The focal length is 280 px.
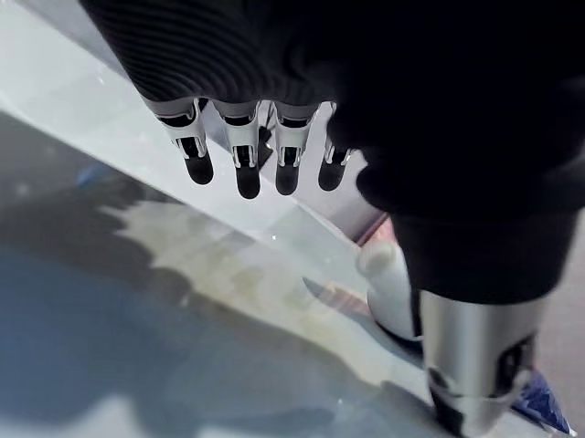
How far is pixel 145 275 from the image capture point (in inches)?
5.38

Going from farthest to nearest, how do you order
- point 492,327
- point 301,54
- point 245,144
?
point 245,144
point 492,327
point 301,54

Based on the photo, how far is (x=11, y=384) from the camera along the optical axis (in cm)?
8.7

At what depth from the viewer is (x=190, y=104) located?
0.368 feet

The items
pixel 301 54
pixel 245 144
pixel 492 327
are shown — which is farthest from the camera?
pixel 245 144

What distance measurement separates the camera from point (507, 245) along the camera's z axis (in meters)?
0.072

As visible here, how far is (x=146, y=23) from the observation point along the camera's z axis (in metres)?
0.061

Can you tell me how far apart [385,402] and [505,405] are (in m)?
0.068

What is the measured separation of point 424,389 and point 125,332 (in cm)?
13.4

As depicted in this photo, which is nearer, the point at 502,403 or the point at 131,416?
the point at 131,416

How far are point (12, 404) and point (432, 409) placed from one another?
14.0 centimetres

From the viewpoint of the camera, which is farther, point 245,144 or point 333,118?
point 245,144

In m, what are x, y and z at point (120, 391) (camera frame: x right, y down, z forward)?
(-0.059, 0.054, 0.091)

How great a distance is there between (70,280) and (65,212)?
53mm

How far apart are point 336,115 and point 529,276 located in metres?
0.084

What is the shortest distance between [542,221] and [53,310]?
0.532 feet

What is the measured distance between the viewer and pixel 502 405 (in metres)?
0.125

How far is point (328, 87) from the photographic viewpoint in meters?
0.061

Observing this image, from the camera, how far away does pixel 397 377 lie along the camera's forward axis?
0.149 meters

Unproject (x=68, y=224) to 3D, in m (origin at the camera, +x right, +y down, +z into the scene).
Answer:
(-0.115, -0.003, 0.138)

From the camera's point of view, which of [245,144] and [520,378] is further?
[245,144]

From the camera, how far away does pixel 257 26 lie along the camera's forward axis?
0.210 ft

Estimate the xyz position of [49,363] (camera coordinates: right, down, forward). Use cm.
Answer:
(-8.7, 4.7, 9.6)
